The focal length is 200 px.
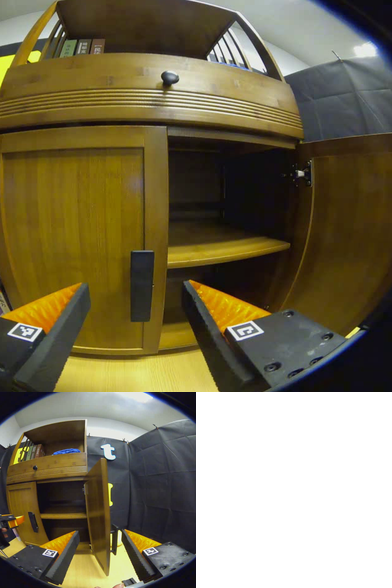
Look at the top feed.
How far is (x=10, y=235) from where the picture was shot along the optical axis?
0.609 ft

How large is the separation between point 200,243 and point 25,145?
36.5 centimetres

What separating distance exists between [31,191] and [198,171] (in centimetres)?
53.0

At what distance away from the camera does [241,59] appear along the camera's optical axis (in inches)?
18.67

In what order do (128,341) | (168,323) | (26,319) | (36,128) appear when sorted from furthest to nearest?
(168,323) > (128,341) > (36,128) > (26,319)

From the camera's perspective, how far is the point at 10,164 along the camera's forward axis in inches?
7.03

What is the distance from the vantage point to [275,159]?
42.3 centimetres

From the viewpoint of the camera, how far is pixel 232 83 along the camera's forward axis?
0.298 metres

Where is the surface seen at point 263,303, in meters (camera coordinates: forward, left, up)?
(0.424, -0.199, -0.302)

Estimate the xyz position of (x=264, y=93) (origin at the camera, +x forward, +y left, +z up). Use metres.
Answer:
(0.320, -0.149, 0.213)

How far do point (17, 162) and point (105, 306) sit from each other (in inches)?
11.50

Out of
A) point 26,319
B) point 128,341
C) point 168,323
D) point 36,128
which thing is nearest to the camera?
point 26,319

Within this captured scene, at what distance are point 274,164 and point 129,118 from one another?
33.5 centimetres

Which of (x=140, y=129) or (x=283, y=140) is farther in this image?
(x=283, y=140)

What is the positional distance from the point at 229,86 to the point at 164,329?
25.05 inches

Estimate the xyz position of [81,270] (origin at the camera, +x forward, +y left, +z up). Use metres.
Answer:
(0.233, 0.156, -0.128)

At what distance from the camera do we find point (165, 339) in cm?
37.2

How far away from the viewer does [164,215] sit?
0.268m

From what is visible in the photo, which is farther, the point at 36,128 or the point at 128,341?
the point at 128,341

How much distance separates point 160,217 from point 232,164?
41.3 cm

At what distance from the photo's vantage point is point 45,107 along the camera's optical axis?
0.632ft

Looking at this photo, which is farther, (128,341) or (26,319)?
(128,341)

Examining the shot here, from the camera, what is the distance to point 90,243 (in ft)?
0.773
